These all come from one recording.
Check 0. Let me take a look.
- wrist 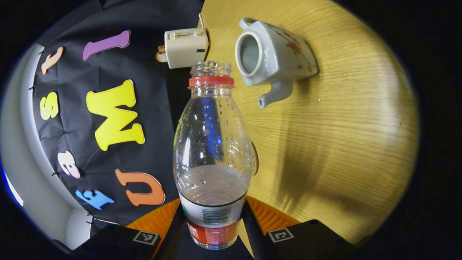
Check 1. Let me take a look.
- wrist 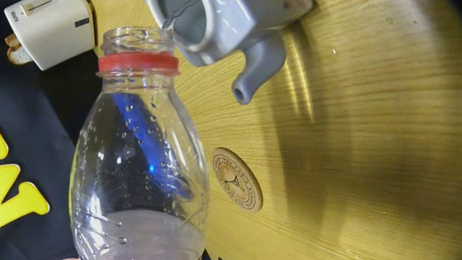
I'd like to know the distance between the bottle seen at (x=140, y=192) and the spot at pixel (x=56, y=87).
They're about 622mm apart.
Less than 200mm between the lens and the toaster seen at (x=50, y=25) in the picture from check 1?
no
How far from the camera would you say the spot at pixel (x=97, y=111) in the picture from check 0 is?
Roughly 473mm from the viewpoint.
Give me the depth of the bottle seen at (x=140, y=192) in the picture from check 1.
Depth: 76mm.
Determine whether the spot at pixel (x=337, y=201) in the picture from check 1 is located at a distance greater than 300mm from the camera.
no
